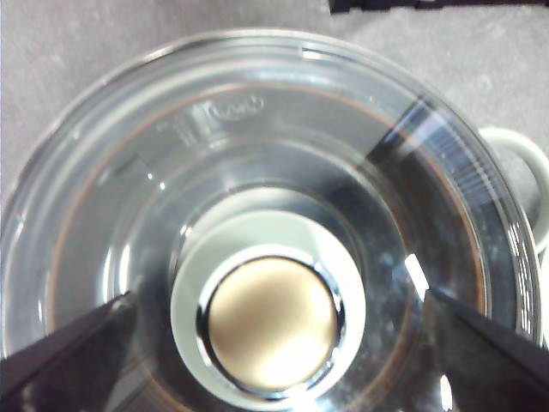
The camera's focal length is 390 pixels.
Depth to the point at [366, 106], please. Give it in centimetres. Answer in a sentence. The point at [366, 106] sits 19.7 centimeters from the camera.
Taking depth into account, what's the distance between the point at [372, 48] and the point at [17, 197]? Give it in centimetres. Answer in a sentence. The point at [372, 48] and the point at [17, 197] sit about 28.4 centimeters from each other.
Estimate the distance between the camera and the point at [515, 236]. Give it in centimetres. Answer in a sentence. The point at [515, 236] lies at roughly 18.4 centimeters from the camera.
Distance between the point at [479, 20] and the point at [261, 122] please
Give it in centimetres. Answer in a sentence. The point at [479, 20] and the point at [261, 122] are 24.7 centimeters apart.
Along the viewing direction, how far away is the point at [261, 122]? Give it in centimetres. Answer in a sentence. Looking through the camera, the point at [261, 122] is about 21.9 centimeters away.
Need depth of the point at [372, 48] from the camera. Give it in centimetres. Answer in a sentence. From the lens, the point at [372, 48] is about 33.4 centimeters away.
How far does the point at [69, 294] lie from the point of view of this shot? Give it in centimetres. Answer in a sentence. The camera is separated from the point at [69, 294] by 19.0 centimeters.
